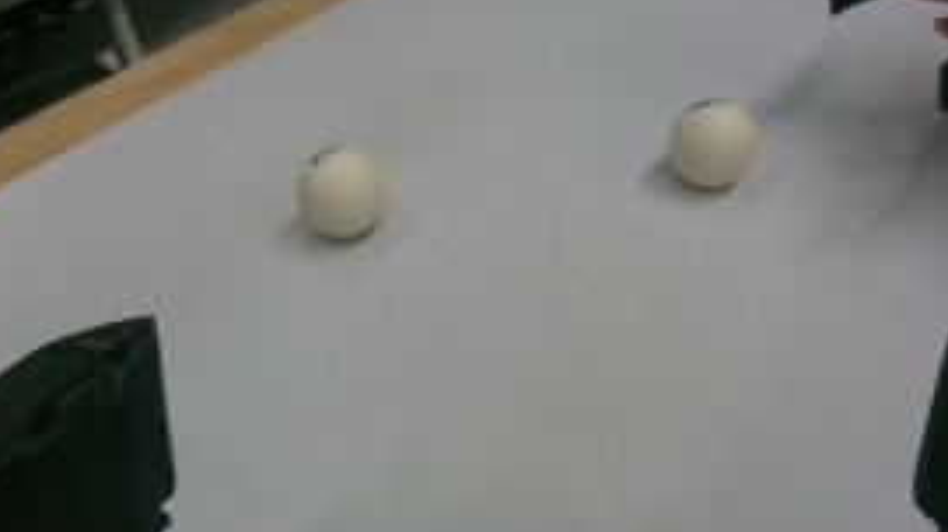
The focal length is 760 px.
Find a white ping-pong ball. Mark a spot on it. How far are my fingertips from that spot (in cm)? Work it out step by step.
Where the fingertips would meet: pixel (537, 372), depth ≈ 11.4 cm
White ping-pong ball: pixel (711, 138), depth ≈ 34.2 cm
Forward = object depth − fingertip depth = 34.2 − 11.4 = 22.8 cm
Right of the fingertips ≈ 9.8 cm
Down from the fingertips ≈ -9.1 cm
Straight-line distance = √(forward² + right² + down²) = √(22.8² + 9.8² + (-9.1)²) = 26.4 cm
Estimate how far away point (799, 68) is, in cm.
44.4
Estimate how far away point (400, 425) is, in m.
0.278
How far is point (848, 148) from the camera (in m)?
0.384
